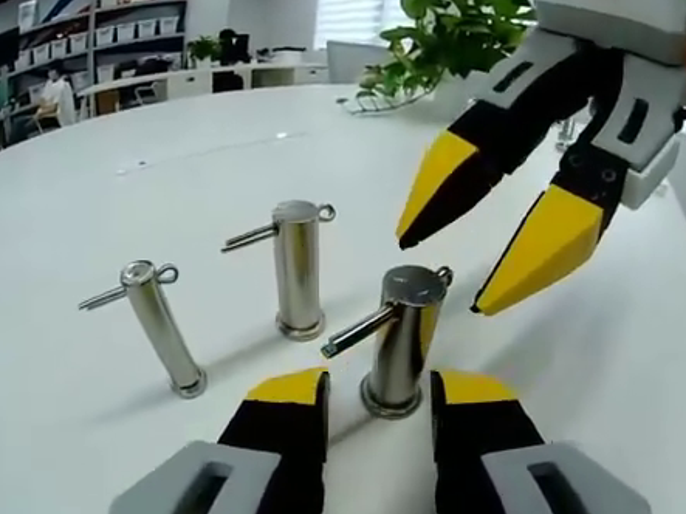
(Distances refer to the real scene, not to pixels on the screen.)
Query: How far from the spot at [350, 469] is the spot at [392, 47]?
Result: About 0.76 m
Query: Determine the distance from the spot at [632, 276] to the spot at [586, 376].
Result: About 0.15 m
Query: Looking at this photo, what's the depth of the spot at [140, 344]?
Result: About 0.14 m
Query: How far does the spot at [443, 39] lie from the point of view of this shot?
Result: About 0.57 m
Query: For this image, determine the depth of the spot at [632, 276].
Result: About 0.21 m
